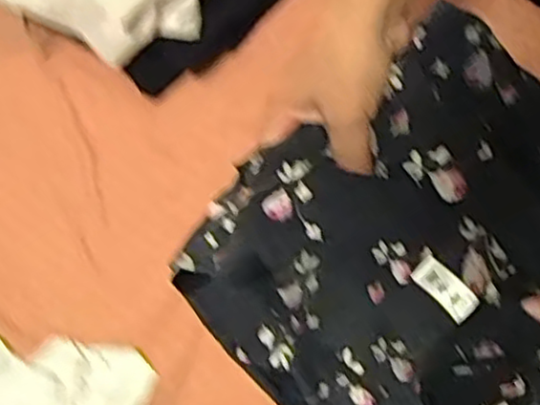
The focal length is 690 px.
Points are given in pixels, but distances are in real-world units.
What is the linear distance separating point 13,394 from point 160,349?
126 millimetres

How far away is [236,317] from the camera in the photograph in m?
0.44

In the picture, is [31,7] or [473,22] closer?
[473,22]

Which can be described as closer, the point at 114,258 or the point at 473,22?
the point at 473,22

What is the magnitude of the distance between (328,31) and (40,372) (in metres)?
0.40

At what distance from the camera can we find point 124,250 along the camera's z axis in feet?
2.00

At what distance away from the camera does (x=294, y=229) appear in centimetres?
37.6

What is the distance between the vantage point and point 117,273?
2.001 ft

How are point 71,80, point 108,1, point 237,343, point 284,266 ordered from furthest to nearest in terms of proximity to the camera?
point 71,80, point 108,1, point 237,343, point 284,266

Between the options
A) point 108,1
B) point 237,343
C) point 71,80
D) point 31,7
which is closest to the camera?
point 237,343

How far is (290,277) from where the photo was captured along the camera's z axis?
1.244 ft

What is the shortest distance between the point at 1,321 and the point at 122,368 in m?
0.12

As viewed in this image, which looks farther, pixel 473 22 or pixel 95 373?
pixel 95 373

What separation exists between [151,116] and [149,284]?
154 millimetres

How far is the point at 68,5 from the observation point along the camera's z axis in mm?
552

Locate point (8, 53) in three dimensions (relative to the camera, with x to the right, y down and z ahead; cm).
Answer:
(-25.0, -14.3, 66.2)

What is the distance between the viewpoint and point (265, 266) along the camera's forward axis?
37.5 cm

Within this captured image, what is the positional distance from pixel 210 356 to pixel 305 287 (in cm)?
23.4

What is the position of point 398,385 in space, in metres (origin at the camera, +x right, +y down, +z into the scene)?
(0.070, 0.100, 0.378)

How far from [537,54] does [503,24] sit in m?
0.04

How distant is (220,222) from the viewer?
418 mm

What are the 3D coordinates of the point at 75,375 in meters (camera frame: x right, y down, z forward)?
(-0.165, 0.148, 0.598)

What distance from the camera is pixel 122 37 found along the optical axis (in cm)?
55.3
